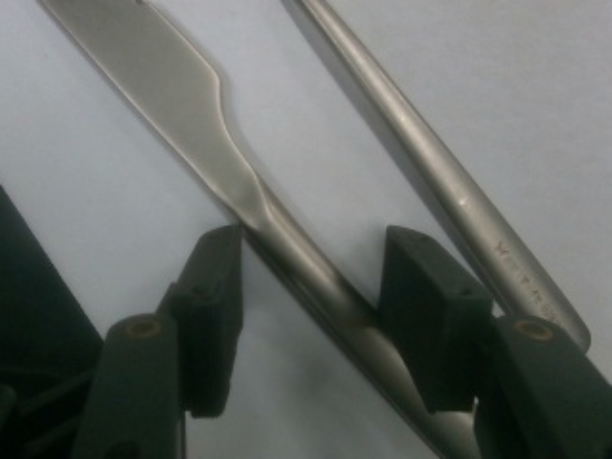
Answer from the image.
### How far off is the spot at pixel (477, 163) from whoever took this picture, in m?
Approx. 0.112 meters

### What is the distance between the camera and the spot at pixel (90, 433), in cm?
Approx. 4.4 centimeters

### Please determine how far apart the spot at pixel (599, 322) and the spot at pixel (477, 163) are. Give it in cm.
Approx. 5.5 centimeters

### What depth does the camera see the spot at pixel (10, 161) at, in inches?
Approx. 4.1 inches

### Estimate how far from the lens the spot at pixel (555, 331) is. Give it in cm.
Approx. 6.7 centimeters

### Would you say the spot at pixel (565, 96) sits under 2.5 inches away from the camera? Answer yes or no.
No

